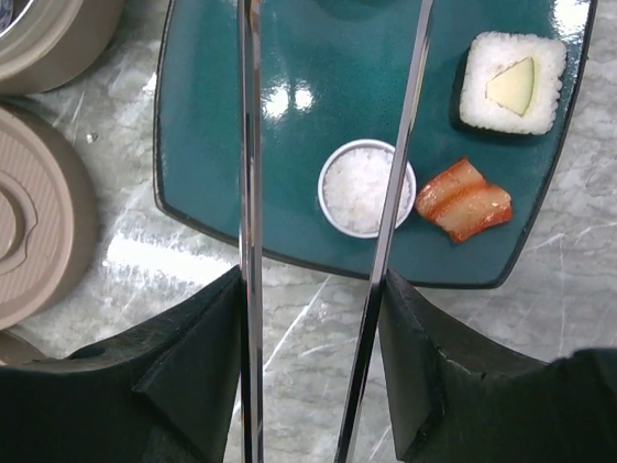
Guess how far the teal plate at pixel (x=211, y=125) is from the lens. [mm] The depth is 197 mm.
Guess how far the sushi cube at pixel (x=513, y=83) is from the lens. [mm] The depth is 179 mm.
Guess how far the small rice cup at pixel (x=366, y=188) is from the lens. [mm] The depth is 185 mm.
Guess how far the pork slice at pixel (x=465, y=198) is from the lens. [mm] The depth is 196 mm.
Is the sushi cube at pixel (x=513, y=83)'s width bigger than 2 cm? yep
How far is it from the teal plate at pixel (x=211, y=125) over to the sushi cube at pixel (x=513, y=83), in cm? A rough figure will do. Around 13 cm, point to point.
